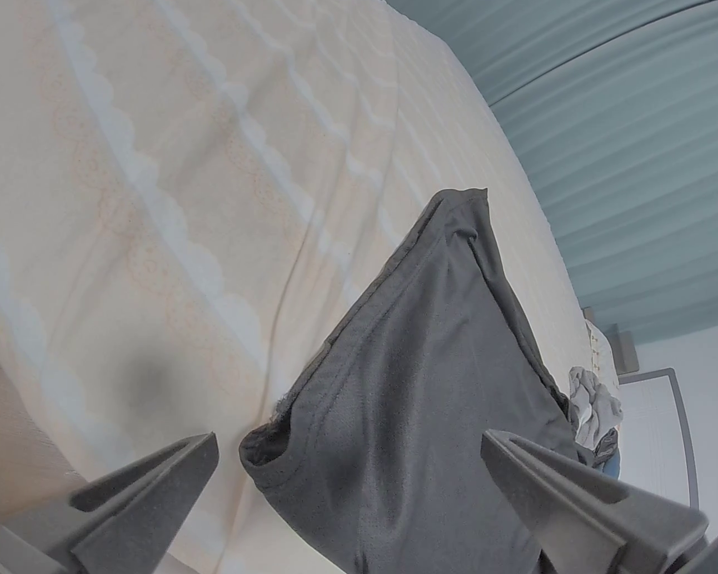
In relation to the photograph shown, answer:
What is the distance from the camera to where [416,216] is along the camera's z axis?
0.847 ft

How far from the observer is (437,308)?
227 mm

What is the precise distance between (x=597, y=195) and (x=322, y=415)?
1709 mm

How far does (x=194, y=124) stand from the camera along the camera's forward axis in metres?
0.130

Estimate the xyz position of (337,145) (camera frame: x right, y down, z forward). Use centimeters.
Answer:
(-1.6, -10.8, 20.7)

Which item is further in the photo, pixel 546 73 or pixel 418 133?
pixel 546 73

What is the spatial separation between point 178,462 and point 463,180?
0.433m

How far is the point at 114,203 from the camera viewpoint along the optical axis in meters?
0.097

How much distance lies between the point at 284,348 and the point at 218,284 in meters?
0.044

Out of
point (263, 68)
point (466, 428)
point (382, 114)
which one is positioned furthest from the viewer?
point (382, 114)

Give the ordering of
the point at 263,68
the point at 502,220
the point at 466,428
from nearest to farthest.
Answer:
the point at 263,68, the point at 466,428, the point at 502,220

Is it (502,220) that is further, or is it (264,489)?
(502,220)

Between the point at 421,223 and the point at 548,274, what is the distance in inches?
25.76

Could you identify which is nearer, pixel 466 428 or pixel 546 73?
pixel 466 428

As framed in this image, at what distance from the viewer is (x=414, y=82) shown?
1.317ft

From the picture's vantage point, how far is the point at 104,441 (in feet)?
0.248

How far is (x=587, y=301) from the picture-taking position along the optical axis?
1.532 m

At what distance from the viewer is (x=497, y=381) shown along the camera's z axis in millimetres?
282

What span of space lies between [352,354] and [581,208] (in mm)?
1669

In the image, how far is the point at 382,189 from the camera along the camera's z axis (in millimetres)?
227

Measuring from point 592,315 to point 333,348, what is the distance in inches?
81.24

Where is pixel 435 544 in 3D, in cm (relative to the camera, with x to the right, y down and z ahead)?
(5.5, 18.0, 15.4)

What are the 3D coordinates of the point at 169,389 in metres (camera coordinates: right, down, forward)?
(-0.075, 0.040, 0.096)
